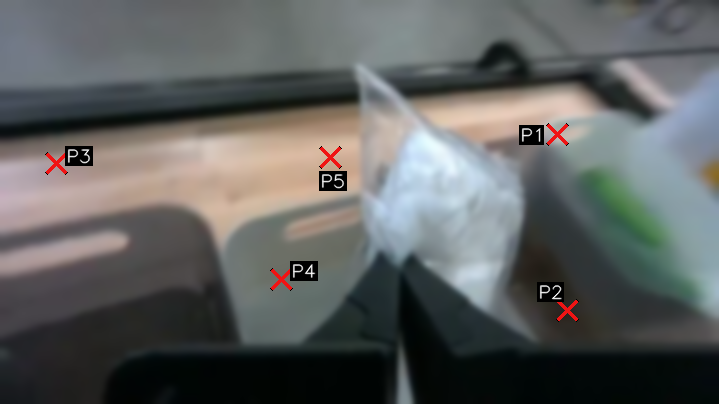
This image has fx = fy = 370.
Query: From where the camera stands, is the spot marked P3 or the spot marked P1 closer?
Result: spot marked P3
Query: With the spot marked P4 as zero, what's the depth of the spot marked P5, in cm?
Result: 10
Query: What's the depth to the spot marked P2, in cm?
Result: 31
